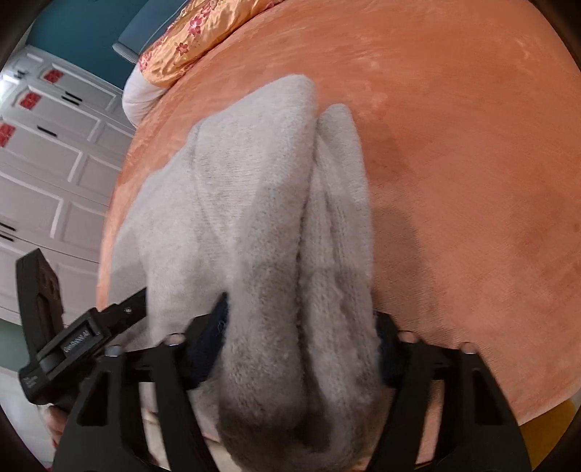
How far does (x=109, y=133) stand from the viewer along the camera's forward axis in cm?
118.2

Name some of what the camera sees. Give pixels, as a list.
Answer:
- orange floral quilt [196, 40]

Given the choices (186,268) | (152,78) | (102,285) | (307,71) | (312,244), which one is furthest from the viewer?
(152,78)

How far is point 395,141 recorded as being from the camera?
0.121 metres

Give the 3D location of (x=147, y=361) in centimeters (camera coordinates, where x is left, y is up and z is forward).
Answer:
(5.2, -4.5, 6.0)

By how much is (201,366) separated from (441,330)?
4.17 inches

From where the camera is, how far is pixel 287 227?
9.4 centimetres

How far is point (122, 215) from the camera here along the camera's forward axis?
1.562 feet

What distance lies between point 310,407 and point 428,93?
0.200 metres

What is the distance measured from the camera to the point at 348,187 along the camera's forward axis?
0.371 feet

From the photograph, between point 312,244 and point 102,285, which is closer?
point 312,244

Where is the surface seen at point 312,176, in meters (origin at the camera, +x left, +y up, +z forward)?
(-0.011, 0.031, 0.108)

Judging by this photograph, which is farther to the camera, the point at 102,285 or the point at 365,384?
the point at 102,285

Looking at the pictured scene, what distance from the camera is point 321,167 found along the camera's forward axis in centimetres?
11.1

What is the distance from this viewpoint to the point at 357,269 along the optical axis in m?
0.096

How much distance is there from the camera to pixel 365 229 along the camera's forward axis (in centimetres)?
10.8

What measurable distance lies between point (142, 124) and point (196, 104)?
693 millimetres

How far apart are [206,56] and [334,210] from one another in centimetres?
85.6
